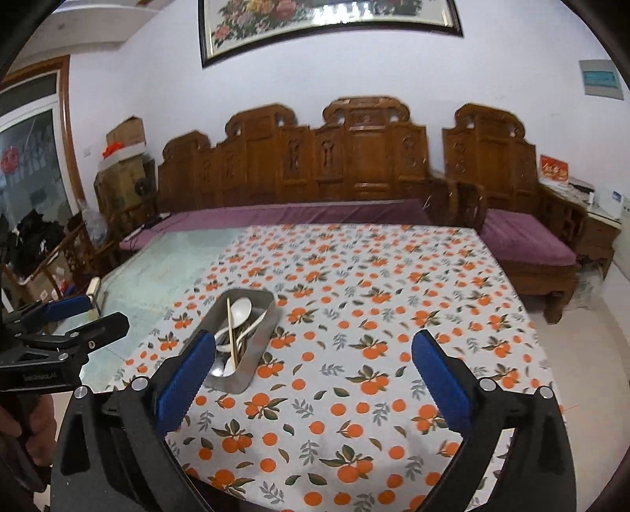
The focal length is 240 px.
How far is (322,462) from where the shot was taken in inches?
9.24

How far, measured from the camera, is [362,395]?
0.32 metres

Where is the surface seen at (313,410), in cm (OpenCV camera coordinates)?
(0.0, 20.8, 30.7)

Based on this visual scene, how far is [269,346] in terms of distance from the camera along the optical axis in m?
0.42

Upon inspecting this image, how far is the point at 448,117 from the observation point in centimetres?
108.8

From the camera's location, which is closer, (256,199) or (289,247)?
(289,247)

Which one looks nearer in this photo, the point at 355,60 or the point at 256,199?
the point at 355,60

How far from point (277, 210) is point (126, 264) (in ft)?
2.90

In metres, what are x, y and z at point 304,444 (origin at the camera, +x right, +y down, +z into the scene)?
(-0.012, 0.238, 0.261)

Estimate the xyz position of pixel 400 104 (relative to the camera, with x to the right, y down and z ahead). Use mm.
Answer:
(505, -941, 1120)

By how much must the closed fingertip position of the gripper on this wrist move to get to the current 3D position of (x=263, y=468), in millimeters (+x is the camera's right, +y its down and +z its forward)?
(-67, 228, 102)

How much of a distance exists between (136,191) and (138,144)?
48.4 centimetres

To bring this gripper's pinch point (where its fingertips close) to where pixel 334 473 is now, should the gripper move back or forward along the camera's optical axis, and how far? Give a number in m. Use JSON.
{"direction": "forward", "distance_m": 0.090}

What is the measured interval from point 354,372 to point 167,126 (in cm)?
225.3

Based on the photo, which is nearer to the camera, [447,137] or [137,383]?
[137,383]

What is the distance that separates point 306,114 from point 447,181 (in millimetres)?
998

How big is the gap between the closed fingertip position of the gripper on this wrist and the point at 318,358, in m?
0.28

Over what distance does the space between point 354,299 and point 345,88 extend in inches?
52.55

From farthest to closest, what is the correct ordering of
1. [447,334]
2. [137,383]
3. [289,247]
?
[289,247], [447,334], [137,383]

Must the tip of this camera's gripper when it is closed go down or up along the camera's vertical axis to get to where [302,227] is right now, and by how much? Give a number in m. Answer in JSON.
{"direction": "up", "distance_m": 0.177}

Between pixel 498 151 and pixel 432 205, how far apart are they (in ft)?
2.25

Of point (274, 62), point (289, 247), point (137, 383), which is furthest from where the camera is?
point (274, 62)

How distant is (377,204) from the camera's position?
129.4 cm

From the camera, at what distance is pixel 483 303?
0.43 m

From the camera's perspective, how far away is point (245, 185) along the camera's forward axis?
5.119ft

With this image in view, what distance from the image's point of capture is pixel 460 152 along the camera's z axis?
1131mm

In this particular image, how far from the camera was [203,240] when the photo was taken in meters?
0.90
